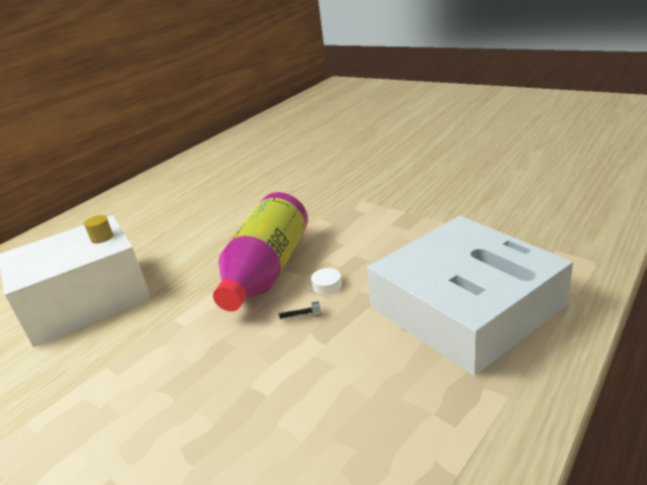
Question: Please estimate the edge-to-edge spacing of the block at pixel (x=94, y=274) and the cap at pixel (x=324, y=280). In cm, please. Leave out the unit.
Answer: 18

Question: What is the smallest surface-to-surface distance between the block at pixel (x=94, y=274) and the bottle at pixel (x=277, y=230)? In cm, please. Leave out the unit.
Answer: 9

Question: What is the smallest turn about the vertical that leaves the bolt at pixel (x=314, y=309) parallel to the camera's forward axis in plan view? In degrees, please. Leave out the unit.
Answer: 87

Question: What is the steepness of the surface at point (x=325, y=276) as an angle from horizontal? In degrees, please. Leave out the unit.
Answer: 0

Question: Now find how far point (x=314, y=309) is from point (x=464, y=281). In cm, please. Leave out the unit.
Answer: 15

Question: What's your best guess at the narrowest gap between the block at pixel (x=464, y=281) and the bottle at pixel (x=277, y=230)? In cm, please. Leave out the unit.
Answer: 10

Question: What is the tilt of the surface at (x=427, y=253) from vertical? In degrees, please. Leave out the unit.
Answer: 90

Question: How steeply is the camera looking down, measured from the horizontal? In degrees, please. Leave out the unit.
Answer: 31

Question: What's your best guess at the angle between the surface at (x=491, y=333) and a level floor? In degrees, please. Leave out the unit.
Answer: 90

